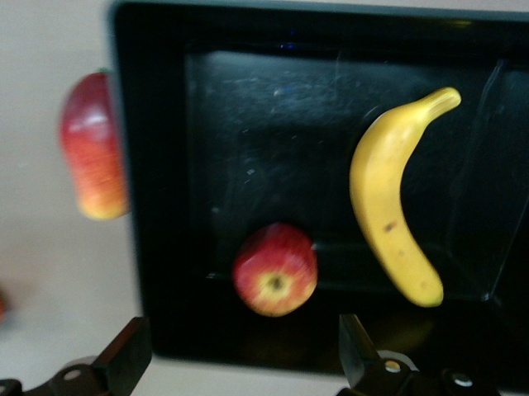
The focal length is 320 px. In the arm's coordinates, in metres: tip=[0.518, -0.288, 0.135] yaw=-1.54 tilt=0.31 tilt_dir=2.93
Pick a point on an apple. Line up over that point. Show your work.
Apple: at (274, 274)
Spot straight below the gripper: (267, 210)
Offset right in the picture: about 0.009 m
Offset up in the picture: about -0.027 m
Picture right, in the arm's axes = (cos(yaw), sin(yaw)) = (cos(-1.54), sin(-1.54)) = (0.031, -1.000)
Picture up, in the arm's axes = (-sin(yaw), cos(yaw)) = (1.000, 0.031)
Move = offset right * picture right + offset up * picture up = 0.009 * (0.031, -1.000) + (-0.027) * (1.000, 0.031) = (-0.027, -0.010) m
Goal = tip + move = (0.518, -0.288) + (-0.027, -0.010) = (0.491, -0.298) m
Distance to move = sqrt((-0.027)^2 + (-0.010)^2) = 0.029 m
Lined up before the move (within 0.02 m)? 0.029 >= 0.02, so no
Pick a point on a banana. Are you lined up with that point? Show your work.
Banana: at (386, 146)
Spot straight below the gripper: (267, 210)
Offset right in the picture: about 0.091 m
Offset up in the picture: about 0.066 m
Picture right, in the arm's axes = (cos(yaw), sin(yaw)) = (cos(-1.54), sin(-1.54)) = (0.031, -1.000)
Picture up, in the arm's axes = (-sin(yaw), cos(yaw)) = (1.000, 0.031)
Move = offset right * picture right + offset up * picture up = 0.091 * (0.031, -1.000) + 0.066 * (1.000, 0.031) = (0.069, -0.089) m
Goal = tip + move = (0.518, -0.288) + (0.069, -0.089) = (0.587, -0.377) m
Distance to move = sqrt(0.069^2 + (-0.089)^2) = 0.113 m
Lined up (within 0.02 m)? 0.113 >= 0.02, so no
